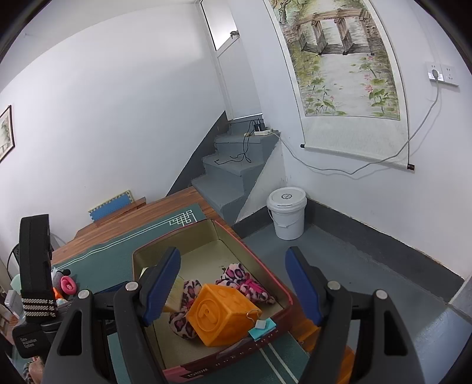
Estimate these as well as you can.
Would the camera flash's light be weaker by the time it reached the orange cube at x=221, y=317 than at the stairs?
no
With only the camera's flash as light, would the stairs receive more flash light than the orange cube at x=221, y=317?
no
